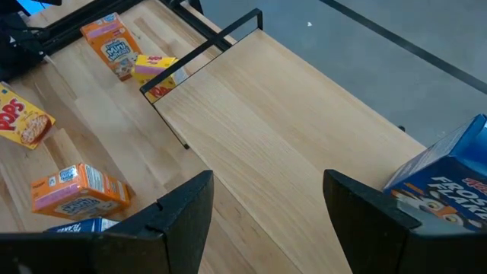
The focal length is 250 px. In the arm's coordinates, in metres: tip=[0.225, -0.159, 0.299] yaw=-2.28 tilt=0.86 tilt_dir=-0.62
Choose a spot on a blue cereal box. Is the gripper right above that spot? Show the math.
Blue cereal box: at (438, 182)
Going straight down, the gripper lands at: (273, 231)
Gap right in the picture ≈ 0.119 m
Gap up in the picture ≈ 0.020 m
Picture right, in the arm's axes = (cos(yaw), sin(yaw)) = (cos(-2.28), sin(-2.28)) = (-0.651, -0.759)
Picture up, in the arm's axes = (-sin(yaw), cos(yaw)) = (0.759, -0.651)
Move = gap right × picture right + gap up × picture up = 0.119 × (-0.651, -0.759) + 0.020 × (0.759, -0.651) = (-0.062, -0.103) m
New position = tip + move = (0.225, -0.159) + (-0.062, -0.103) = (0.163, -0.262) m
Distance to move = √((-0.062)² + (-0.103)²) = 0.120 m
Lined up (within 0.02 m)? 0.120 ≥ 0.02, so no
